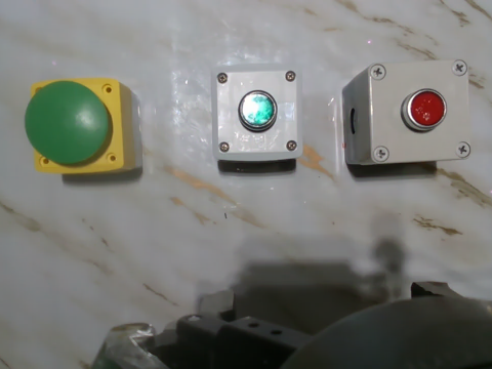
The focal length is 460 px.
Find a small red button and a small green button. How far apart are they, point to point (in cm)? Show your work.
Small red button: at (427, 104), depth ≈ 33.0 cm
Small green button: at (67, 118), depth ≈ 34.2 cm
Offset in the image plane ≈ 26.0 cm
Depth offset = 34.2 − 33.0 = 1.2 cm
Total distance = √(offset in the image plane² + depth offset²) = √(26.0² + 1.2²) = 26.0 cm
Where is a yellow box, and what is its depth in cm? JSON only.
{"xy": [115, 158], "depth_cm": 36.5}
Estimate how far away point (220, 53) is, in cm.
42.6
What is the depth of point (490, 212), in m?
0.429
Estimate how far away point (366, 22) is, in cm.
42.4
